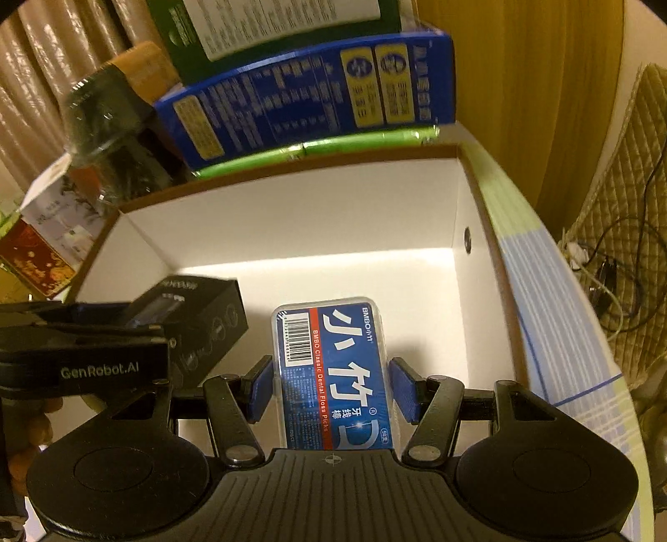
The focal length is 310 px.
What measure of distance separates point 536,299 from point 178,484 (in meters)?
0.288

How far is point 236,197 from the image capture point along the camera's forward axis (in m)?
0.252

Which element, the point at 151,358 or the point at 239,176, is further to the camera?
the point at 239,176

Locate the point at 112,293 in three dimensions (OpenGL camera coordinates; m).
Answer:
(-0.226, -0.004, -0.264)

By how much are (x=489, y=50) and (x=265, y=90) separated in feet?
1.259

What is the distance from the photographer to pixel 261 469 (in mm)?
52

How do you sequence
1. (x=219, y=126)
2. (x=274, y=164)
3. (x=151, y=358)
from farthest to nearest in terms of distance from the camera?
(x=219, y=126) → (x=274, y=164) → (x=151, y=358)

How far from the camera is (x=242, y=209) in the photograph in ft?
0.865

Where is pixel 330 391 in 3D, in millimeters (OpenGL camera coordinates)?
(-1, -43, -125)

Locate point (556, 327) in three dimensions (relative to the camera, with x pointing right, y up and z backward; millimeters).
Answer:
(195, -34, -219)

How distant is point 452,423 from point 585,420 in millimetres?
213

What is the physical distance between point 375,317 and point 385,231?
0.152 metres

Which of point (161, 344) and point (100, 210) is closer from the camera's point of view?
point (161, 344)

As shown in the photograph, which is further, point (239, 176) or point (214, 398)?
point (239, 176)

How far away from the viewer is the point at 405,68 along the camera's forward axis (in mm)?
202

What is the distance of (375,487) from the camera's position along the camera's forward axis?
0.048m

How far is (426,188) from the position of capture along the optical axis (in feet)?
0.744

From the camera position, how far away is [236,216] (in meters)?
0.272

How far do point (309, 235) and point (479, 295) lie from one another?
163mm

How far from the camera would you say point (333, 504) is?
44mm

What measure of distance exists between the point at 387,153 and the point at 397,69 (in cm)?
8.3

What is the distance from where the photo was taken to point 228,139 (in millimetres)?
269

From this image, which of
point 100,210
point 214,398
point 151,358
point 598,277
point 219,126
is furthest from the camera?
point 598,277
